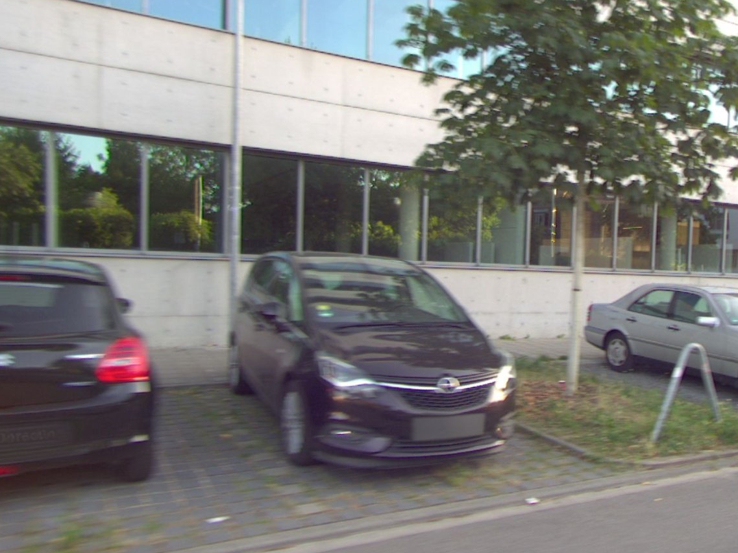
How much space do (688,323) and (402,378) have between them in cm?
564

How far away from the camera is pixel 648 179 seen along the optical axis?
6.69 metres

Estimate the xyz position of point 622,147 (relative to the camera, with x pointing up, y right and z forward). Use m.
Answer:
(1.28, 2.60, 6.29)

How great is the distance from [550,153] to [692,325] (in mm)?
3769

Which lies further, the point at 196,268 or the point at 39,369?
the point at 196,268

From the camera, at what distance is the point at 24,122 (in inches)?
400

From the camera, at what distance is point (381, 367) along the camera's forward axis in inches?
175

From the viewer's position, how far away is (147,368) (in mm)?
4396

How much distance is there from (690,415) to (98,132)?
919 centimetres

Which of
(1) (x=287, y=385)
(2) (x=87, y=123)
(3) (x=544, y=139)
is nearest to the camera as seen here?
(1) (x=287, y=385)

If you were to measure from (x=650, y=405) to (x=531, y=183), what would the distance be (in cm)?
276

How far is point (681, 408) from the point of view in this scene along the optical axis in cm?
638

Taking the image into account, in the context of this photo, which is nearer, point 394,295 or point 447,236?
point 394,295

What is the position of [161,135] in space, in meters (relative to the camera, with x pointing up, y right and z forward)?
(2.14, -3.23, 10.84)

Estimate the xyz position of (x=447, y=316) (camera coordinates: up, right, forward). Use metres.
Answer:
(-0.37, 0.77, 6.14)

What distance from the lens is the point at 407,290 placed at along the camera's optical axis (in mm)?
7102

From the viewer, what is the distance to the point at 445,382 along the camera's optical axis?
457cm

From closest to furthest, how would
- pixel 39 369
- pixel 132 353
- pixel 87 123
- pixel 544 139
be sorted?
pixel 39 369 → pixel 132 353 → pixel 544 139 → pixel 87 123

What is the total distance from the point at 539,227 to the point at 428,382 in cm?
2757

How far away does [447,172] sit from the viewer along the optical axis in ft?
28.7

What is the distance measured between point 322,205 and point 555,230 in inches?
1146

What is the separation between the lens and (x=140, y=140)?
1076cm

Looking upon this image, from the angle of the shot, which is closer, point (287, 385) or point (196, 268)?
point (287, 385)
